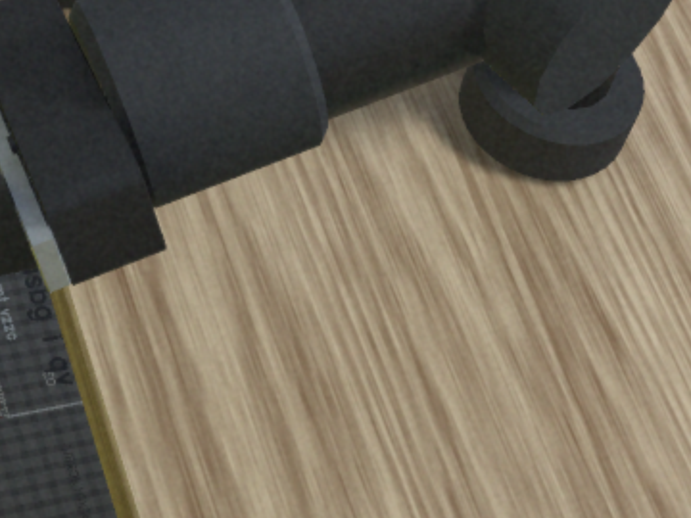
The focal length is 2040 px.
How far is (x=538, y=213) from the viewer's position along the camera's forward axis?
90.9cm

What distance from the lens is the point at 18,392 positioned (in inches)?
59.59

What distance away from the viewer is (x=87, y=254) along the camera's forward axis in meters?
0.51

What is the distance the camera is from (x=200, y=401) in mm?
822

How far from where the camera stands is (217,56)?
20.37 inches

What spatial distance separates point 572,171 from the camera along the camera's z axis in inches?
35.93

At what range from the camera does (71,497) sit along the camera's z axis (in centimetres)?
147.3
